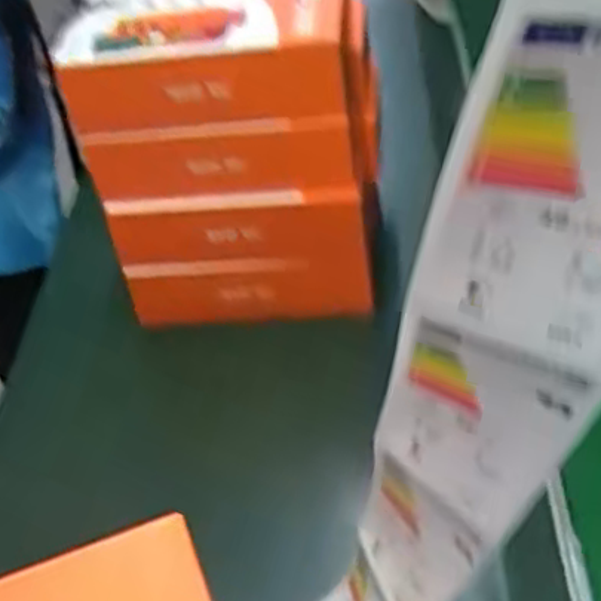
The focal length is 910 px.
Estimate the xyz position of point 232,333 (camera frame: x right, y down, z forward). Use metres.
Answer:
(-0.063, 0.030, 0.829)

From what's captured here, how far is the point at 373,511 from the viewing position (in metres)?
0.364

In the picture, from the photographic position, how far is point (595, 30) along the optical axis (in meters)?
0.148

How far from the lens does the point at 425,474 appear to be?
0.304 m

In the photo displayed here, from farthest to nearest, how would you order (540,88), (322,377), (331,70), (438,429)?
(322,377) > (331,70) > (438,429) > (540,88)

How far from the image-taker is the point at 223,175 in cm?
62.1

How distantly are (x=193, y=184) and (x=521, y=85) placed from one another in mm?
481

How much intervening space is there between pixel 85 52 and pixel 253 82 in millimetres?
111

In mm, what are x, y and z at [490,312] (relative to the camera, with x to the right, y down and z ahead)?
(46, 3, 221)

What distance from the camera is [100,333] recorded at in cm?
85.4

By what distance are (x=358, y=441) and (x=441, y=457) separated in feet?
1.736

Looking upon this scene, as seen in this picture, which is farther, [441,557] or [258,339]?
[258,339]

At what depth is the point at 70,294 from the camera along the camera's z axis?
33.40 inches

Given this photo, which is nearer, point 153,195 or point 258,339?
point 153,195

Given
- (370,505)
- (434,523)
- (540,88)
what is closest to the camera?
(540,88)

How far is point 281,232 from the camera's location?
2.128 feet

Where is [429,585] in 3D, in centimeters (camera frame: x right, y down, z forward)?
(5.1, 11.2, 35.4)

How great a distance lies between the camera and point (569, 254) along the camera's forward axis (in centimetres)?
20.0

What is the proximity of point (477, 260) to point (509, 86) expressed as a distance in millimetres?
57

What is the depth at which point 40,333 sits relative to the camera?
0.858m

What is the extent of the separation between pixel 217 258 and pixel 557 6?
536 millimetres

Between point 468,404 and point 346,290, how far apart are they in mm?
428
